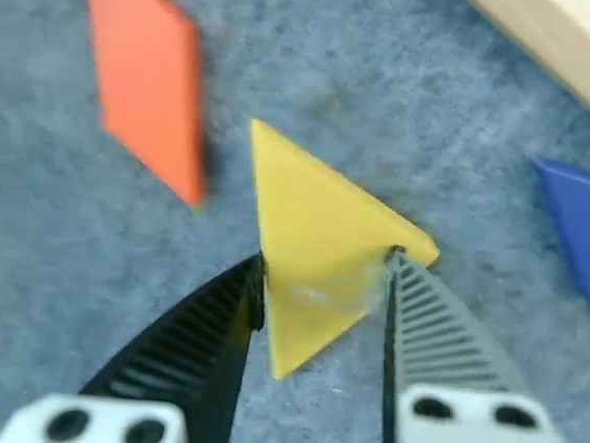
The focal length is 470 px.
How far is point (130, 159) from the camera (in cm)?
14.1
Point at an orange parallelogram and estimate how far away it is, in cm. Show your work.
Pixel: (147, 101)
Endpoints: (98, 80), (200, 68)
Span in pixels = √((200 - 98)² + (80 - 68)²) = 103 px
Actual span ≈ 2.8 cm
Depth = focal length · actual span / span in pixels = 470 · 2.8 / 103 = 12.8 cm
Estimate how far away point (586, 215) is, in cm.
11.8
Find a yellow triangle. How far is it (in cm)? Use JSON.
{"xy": [319, 237], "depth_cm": 12.7}
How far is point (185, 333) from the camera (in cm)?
9.6
